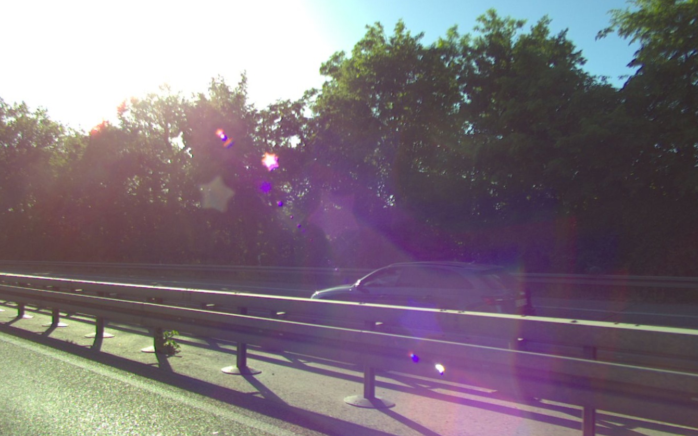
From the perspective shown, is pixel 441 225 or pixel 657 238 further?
pixel 441 225

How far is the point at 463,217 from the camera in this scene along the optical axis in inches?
892

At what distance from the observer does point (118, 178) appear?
124 ft

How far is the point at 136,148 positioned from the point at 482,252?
94.3 ft

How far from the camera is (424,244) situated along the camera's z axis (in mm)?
24415

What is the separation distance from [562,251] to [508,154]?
4.11m

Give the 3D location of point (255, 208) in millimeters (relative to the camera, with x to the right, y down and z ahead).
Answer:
(-5938, -543, 32559)

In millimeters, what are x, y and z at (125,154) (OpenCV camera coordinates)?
(-16673, -4598, 37950)

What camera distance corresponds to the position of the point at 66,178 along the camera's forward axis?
46.8m

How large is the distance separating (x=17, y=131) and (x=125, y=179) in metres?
27.7

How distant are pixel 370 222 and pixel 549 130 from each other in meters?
10.5

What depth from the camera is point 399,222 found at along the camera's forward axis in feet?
82.4

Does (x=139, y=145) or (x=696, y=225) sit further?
(x=139, y=145)

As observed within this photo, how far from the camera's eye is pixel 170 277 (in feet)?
103

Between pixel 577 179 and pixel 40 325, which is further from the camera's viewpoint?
pixel 577 179

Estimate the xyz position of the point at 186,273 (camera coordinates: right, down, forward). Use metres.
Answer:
(-9.85, 3.24, 30.67)

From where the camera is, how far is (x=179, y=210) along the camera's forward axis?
34.7 meters

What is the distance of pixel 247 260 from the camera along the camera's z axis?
33932 mm

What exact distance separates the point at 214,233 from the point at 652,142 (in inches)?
926

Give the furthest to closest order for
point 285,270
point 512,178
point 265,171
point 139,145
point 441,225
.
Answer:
1. point 139,145
2. point 265,171
3. point 285,270
4. point 441,225
5. point 512,178

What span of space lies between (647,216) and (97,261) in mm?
39809

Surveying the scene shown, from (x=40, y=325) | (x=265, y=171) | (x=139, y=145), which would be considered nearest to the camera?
(x=40, y=325)

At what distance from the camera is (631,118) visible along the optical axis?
1726 centimetres
